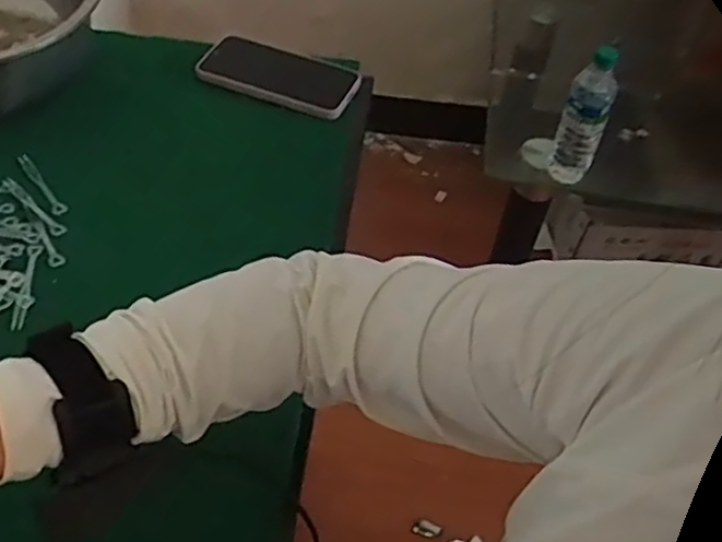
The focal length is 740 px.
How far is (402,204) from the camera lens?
1.667 meters

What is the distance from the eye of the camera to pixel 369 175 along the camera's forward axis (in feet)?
5.413

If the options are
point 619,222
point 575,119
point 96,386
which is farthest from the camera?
point 619,222

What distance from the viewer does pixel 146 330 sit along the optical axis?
0.378m

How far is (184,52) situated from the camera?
762 mm

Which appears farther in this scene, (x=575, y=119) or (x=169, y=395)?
(x=575, y=119)

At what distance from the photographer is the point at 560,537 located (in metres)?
0.306

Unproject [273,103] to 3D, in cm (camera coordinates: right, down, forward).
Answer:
(-8.5, -16.2, 71.7)

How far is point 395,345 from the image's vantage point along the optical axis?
375mm

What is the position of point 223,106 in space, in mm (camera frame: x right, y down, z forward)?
(-133, -158, 713)

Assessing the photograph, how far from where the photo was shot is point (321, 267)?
0.418 metres

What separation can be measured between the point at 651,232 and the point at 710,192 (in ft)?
1.158

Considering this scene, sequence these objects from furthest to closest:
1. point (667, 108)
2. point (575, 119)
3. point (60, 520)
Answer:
point (667, 108)
point (575, 119)
point (60, 520)

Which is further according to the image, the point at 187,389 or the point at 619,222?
the point at 619,222

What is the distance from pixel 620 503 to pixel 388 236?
144.2 cm

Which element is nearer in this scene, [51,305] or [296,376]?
[296,376]

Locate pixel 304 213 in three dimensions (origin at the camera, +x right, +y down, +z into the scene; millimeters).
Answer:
(-50, -50, 649)

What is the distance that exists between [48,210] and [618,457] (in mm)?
502

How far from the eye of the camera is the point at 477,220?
1.672 meters

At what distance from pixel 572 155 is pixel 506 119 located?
0.398 m

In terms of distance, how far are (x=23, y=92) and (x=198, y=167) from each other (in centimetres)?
16.9

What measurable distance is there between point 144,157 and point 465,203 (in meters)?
1.070

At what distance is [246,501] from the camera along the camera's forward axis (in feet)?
1.604
